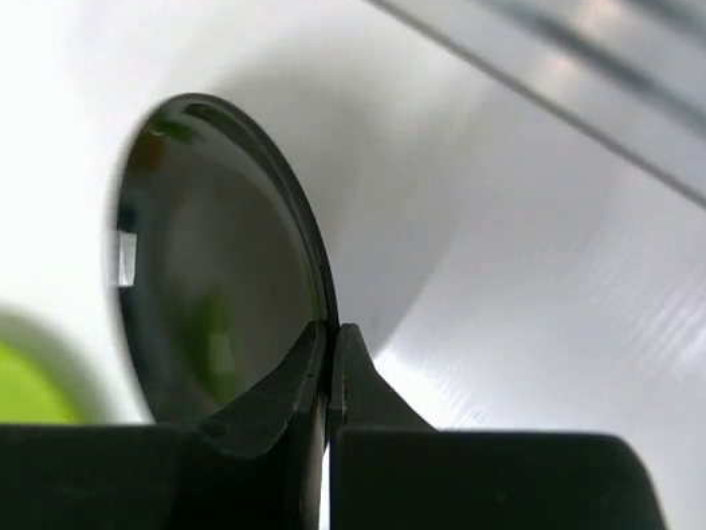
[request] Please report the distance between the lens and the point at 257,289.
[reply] It's roughly 0.189 m from the lens.
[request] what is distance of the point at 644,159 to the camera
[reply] The point at 644,159 sits about 0.211 m away.
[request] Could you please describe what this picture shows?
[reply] A dark gripper is holding a shiny, dark, round plate-like object by its edge above a pale, glossy surface, with part of something bright green at the left.
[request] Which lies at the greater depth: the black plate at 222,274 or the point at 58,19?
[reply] The point at 58,19 is more distant.
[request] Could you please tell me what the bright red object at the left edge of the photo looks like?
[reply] It's bright green, not red.
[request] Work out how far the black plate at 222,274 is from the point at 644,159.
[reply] approx 0.174 m
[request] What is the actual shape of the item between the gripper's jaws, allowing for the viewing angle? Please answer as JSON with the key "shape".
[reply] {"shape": "round"}
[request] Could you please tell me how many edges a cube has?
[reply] Twelve edges
